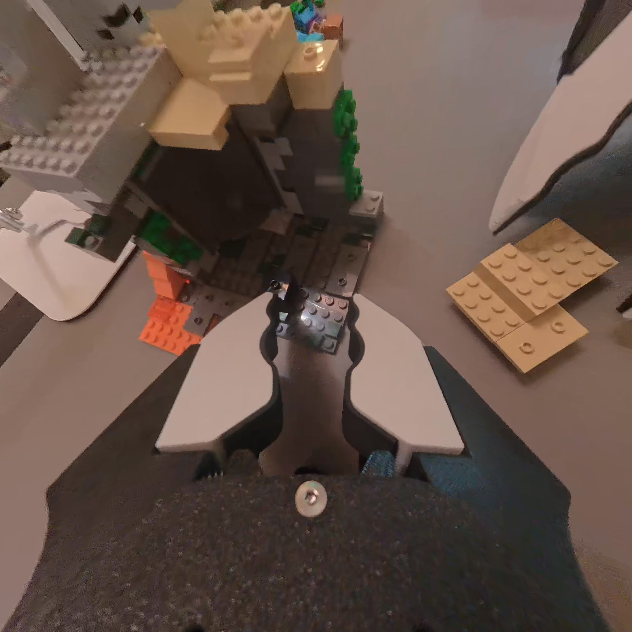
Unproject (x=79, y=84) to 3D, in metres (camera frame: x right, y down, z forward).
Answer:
(-0.094, -0.092, 0.105)

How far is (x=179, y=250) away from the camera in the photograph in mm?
149

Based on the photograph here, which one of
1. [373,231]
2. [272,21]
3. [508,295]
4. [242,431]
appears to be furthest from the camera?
[373,231]

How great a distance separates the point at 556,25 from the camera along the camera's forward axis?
0.184 metres

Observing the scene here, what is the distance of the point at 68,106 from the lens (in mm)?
102

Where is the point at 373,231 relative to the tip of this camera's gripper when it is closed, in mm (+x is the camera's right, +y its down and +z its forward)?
(36, -42, 17)

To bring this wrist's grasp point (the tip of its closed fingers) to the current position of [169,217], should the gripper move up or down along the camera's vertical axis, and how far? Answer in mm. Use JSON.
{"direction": "up", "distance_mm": 43}

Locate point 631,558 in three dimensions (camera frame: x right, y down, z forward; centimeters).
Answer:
(11.6, 8.9, 9.7)

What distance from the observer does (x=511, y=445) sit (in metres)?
0.063

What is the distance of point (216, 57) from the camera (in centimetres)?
8.6

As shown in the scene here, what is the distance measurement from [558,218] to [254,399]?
162 millimetres

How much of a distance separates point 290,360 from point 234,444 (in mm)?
89

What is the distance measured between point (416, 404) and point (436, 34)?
0.948 ft

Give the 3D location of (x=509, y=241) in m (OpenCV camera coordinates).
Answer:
(0.105, -0.040, 0.145)

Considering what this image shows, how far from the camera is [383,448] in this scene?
2.61 inches

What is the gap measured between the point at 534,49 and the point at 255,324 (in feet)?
0.873

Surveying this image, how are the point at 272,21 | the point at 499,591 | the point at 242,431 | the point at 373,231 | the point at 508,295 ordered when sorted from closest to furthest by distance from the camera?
1. the point at 499,591
2. the point at 242,431
3. the point at 272,21
4. the point at 508,295
5. the point at 373,231

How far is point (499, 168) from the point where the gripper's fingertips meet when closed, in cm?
13.9

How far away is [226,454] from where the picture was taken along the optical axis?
2.48 inches

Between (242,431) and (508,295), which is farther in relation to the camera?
(508,295)

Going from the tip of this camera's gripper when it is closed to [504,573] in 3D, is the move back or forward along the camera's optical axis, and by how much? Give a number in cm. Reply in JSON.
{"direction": "back", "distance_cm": 10.3}

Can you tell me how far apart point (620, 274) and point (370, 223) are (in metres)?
0.123

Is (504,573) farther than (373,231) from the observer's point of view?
No

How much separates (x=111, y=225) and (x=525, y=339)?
0.189m

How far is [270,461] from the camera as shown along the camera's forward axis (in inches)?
5.42

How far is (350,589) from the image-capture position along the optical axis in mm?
39
